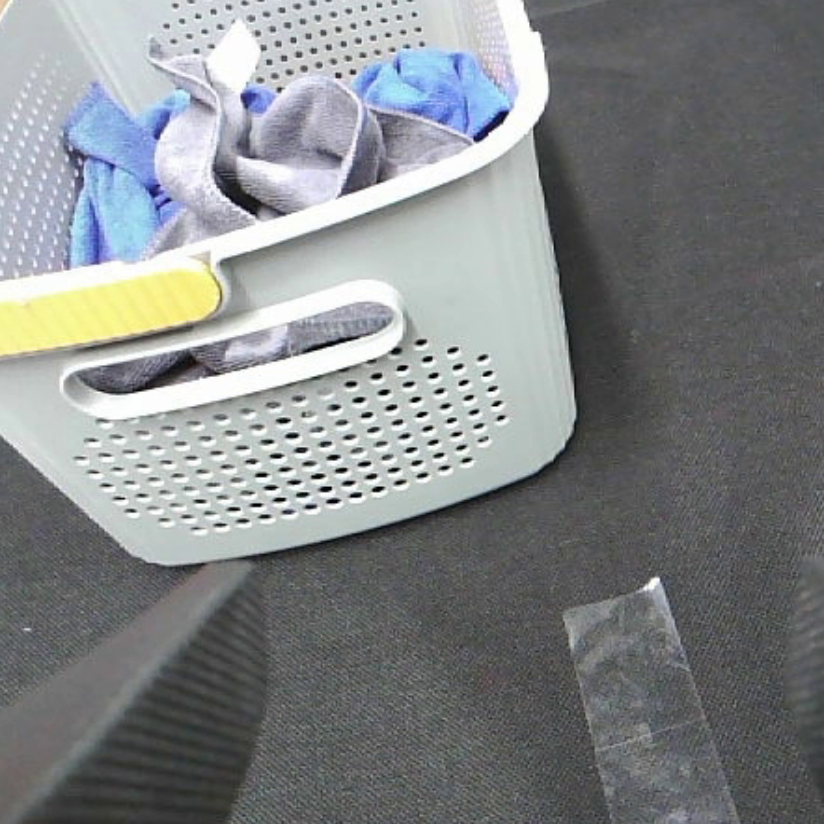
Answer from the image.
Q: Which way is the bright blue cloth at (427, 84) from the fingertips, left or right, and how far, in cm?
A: Probably 4.8 centimetres to the left.
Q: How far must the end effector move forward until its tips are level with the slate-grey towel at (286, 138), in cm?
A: I'd say 40.0 centimetres.
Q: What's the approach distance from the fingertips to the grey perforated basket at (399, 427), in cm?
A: 24.4 centimetres from the fingertips.
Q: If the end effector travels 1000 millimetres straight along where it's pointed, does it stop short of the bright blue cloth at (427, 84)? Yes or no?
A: no
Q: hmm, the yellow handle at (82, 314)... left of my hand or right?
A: From what I can see, left.
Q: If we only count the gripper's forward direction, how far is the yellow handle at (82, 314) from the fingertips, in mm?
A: Estimated 180 millimetres.
